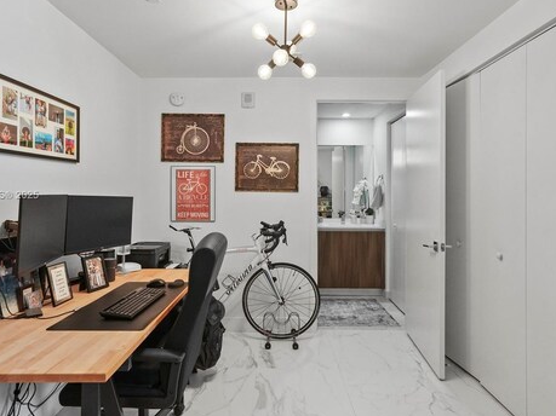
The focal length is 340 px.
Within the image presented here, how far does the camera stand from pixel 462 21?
226cm

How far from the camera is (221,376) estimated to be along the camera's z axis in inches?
103

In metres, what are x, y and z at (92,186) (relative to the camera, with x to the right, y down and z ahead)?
(-1.40, -0.16, 2.55)

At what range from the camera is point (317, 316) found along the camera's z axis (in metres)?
3.71

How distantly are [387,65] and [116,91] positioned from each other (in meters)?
2.42

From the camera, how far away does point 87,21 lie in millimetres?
2247

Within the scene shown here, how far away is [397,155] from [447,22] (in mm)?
1962

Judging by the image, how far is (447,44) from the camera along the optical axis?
2618mm

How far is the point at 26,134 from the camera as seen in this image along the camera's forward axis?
1839mm

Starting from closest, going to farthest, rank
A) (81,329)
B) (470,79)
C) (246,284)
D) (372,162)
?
(81,329)
(470,79)
(246,284)
(372,162)

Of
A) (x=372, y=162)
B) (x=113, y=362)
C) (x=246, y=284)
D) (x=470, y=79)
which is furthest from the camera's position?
(x=372, y=162)

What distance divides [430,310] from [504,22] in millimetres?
2082

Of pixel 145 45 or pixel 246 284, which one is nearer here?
pixel 145 45

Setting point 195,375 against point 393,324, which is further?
point 393,324

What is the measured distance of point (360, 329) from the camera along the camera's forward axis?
355cm

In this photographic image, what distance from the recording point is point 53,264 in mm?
1930

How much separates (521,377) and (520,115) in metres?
1.57

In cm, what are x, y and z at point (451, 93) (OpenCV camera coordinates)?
(142, -94, 280)

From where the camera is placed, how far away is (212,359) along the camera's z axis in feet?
8.34

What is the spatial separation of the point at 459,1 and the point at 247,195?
2297 millimetres

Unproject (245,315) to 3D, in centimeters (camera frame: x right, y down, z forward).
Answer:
(-33, 105, 339)

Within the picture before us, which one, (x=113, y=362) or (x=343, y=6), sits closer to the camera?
(x=113, y=362)

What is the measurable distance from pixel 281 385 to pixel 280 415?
1.09 feet
